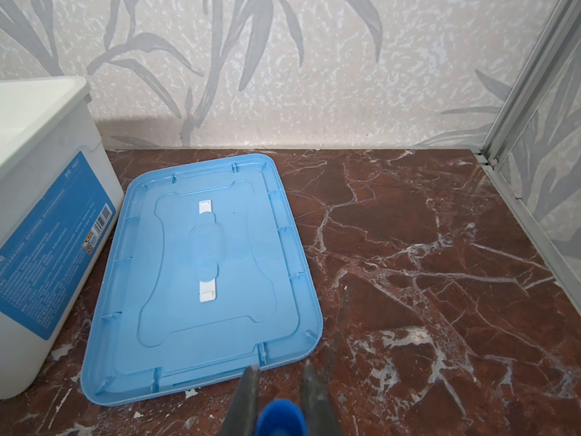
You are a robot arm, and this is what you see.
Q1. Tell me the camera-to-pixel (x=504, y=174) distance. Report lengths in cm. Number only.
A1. 53.2

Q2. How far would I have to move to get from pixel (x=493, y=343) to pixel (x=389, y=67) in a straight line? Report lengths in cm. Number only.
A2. 40.1

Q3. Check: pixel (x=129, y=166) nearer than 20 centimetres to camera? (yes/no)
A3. no

